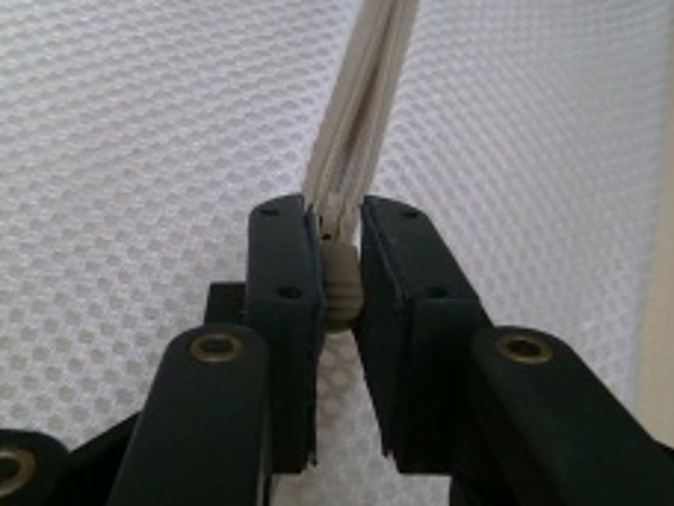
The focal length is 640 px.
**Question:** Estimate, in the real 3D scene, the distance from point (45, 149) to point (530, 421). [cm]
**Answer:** My estimate is 11.3 cm.

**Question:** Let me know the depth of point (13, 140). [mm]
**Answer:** It's about 131 mm away.

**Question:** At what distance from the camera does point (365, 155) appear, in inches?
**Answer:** Its depth is about 5.8 in.

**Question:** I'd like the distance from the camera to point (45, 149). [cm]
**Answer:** Maybe 13.3 cm.

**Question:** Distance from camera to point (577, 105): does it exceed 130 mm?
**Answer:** yes

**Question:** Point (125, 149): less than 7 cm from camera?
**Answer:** no

